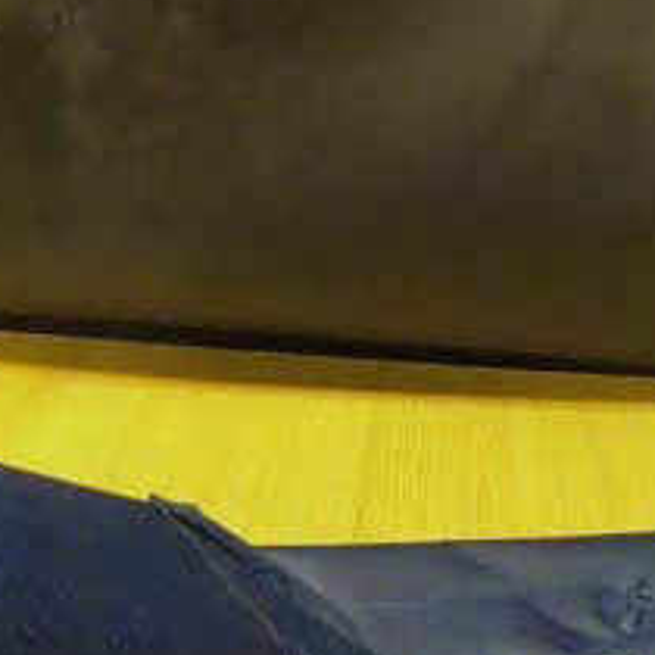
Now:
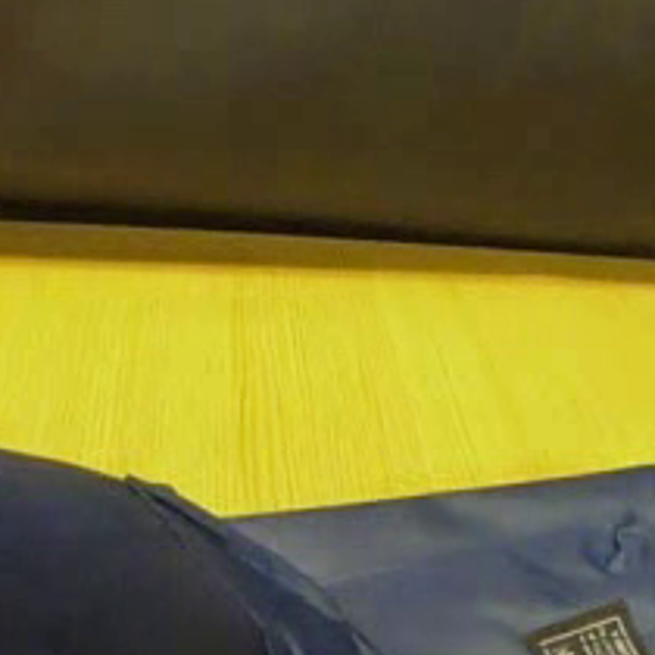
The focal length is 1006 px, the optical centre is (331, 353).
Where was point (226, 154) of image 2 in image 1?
[365, 282]
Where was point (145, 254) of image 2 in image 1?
[293, 375]
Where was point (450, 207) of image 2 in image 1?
[587, 331]
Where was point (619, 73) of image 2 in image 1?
out of view
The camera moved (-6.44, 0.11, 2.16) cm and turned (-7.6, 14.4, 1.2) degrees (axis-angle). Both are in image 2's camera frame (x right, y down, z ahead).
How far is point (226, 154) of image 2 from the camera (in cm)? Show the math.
Match in image 1: (365, 282)
Lens distortion: too large to triangulate
Depth ≈ 50.1 cm
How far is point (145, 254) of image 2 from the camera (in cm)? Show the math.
Match in image 1: (293, 375)
Lens distortion: too large to triangulate
Depth ≈ 52.4 cm
